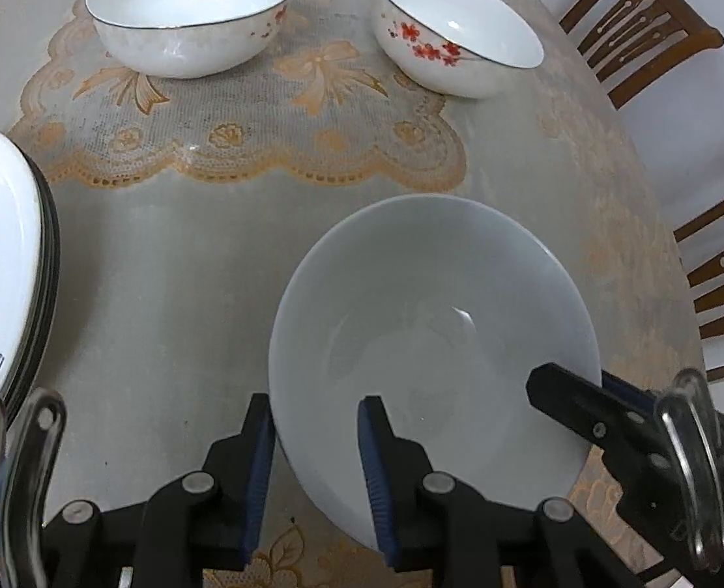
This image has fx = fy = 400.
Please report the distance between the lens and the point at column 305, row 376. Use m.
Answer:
0.127 meters
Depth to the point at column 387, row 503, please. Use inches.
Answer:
2.9 inches
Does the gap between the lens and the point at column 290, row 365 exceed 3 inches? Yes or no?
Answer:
yes
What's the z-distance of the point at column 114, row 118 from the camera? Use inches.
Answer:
7.3 inches
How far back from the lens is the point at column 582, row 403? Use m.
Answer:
0.122 meters
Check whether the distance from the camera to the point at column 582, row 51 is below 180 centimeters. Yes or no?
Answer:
yes
